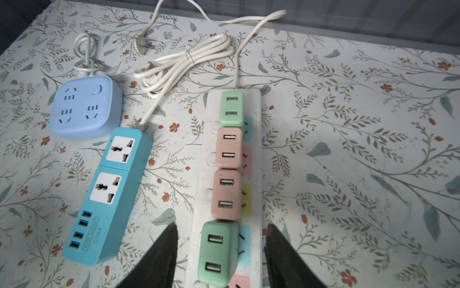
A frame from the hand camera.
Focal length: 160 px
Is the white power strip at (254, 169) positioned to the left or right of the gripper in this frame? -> It's right for the white power strip at (254, 169).
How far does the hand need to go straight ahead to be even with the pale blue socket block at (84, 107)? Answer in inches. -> Roughly 8 in ahead of the tips.
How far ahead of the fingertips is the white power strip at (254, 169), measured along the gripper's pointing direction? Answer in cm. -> That'd be 10 cm.
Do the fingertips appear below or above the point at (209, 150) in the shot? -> In the shot, the fingertips are below the point at (209, 150).
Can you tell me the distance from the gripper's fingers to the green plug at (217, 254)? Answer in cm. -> About 5 cm straight-line.
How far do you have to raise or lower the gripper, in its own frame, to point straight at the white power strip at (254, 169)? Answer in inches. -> The up/down offset of the white power strip at (254, 169) from the tool axis, in the gripper's own frame, is 1 in down.
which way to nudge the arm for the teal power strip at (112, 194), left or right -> That's left.
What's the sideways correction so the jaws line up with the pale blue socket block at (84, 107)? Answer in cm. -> 21 cm left to line up with the pale blue socket block at (84, 107).
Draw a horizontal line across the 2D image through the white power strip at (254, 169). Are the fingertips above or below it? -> In the 2D image, the fingertips are below the white power strip at (254, 169).
